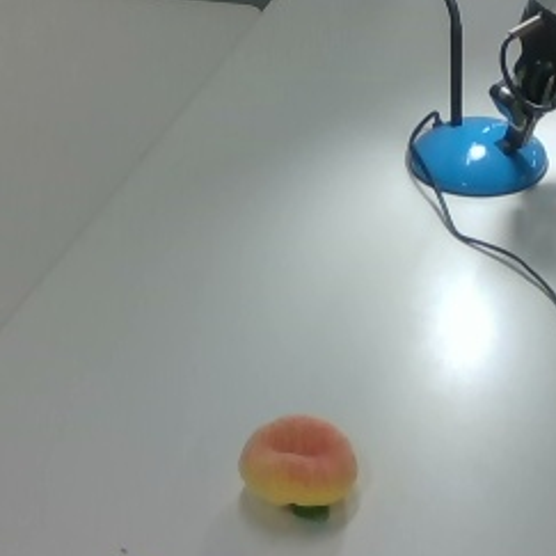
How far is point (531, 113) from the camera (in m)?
1.33
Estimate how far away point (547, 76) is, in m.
1.29
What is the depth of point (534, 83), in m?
1.29
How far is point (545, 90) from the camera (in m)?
1.30
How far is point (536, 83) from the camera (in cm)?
129.4
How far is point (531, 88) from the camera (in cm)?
129.6
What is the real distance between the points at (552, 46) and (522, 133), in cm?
13.2
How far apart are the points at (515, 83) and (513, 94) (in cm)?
1.1
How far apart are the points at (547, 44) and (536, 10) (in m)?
0.03
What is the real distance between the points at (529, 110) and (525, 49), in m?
0.08
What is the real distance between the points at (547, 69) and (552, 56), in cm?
3.6
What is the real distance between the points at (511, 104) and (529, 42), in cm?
5.8
